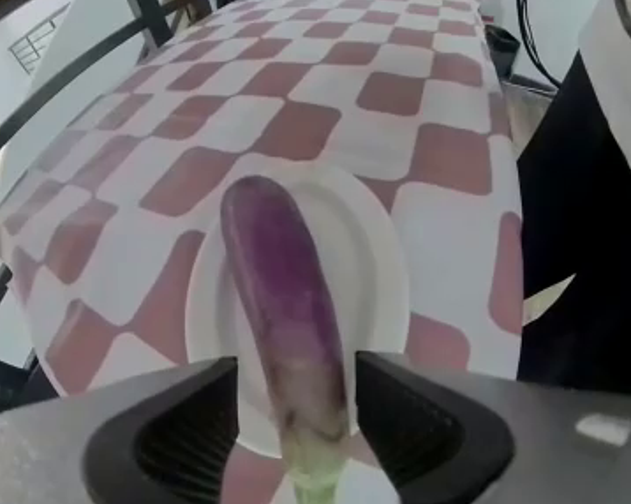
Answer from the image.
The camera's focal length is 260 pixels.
Give me the depth of the white plate located at (386, 245).

~16.3 centimetres

Of the eggplant located at (286, 286) and the spot at (50, 145), which is a longer way from the camera?

The spot at (50, 145)

Checking: how far is the red-and-white checked tablecloth located at (302, 76) from the eggplant located at (286, 286)?

~28.3 centimetres

Please tell me whether the spot at (496, 97) or the spot at (349, 64) is farther from the camera.

The spot at (349, 64)

Given the spot at (374, 284) and the red-and-white checked tablecloth located at (302, 76), return the one closer to the camera.

The spot at (374, 284)

Estimate the camera's range to the spot at (496, 164).

~20.2 centimetres

So how far away from us is the spot at (430, 81) in this picture?

~26.4 centimetres

Depth estimate for the spot at (274, 36), please.

~36.0 centimetres

